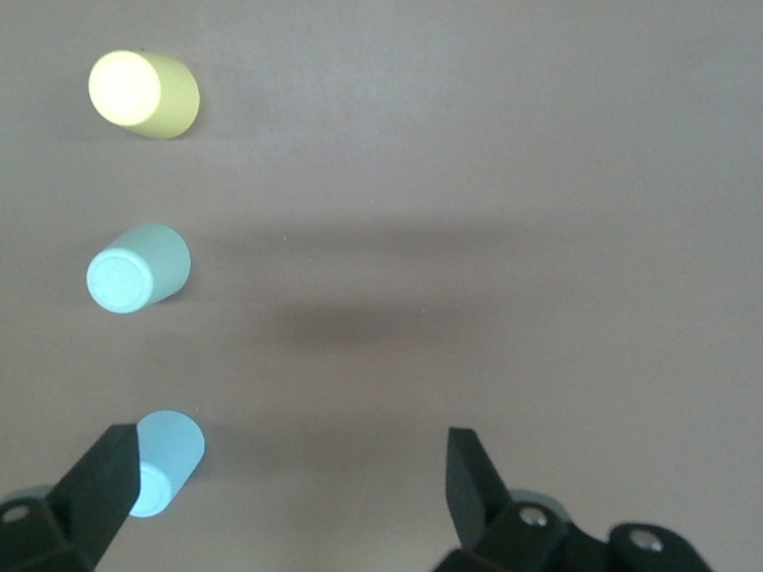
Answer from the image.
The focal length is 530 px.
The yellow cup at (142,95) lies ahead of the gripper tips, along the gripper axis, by 10.2 in.
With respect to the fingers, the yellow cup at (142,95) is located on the left.
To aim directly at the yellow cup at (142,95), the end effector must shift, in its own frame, up.
